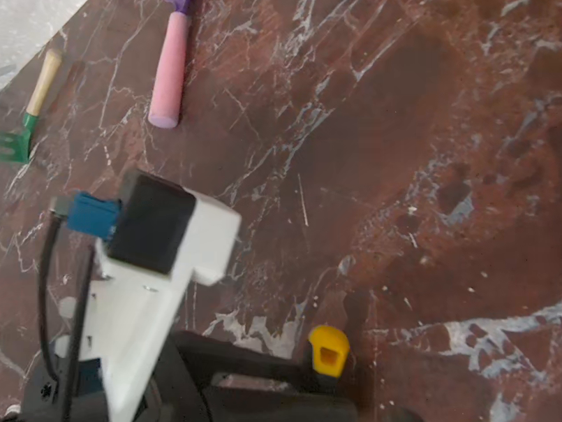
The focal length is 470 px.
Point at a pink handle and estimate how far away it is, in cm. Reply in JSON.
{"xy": [163, 114], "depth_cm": 40.3}
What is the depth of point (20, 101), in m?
0.717
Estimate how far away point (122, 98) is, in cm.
50.1
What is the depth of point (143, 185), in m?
0.172
